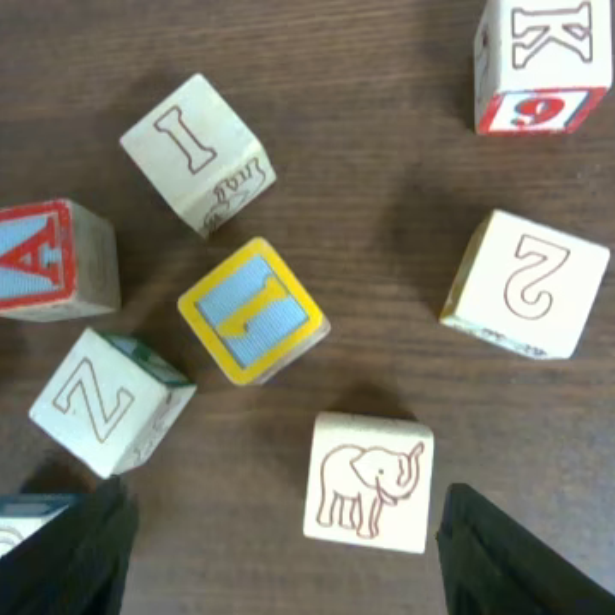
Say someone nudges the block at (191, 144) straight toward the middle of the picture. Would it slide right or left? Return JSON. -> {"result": "right"}
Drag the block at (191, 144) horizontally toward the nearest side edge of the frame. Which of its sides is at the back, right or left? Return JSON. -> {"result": "right"}
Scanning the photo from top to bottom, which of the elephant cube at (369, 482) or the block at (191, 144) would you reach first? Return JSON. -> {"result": "the block"}
